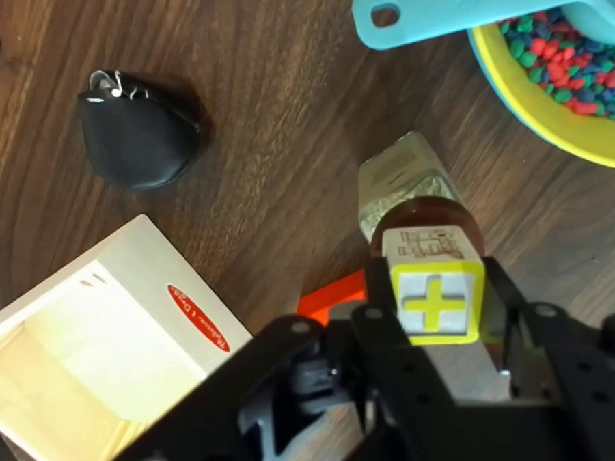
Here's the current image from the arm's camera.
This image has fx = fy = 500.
[INFO] the yellow plus seen at <434, 304> camera distance: 15.4 centimetres.
[INFO] the salt shaker seen at <411, 175> camera distance: 21.7 centimetres.
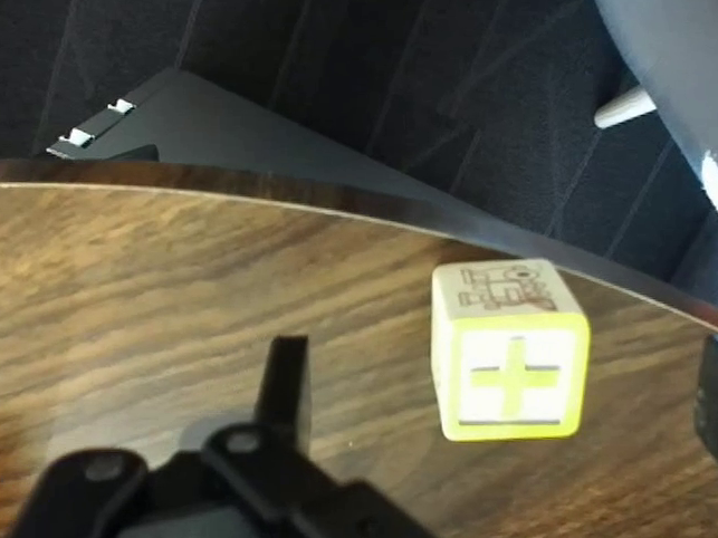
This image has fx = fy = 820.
[INFO] point <26, 42> camera distance: 118.3 centimetres.
[INFO] point <705, 47> camera distance: 78.0 centimetres.
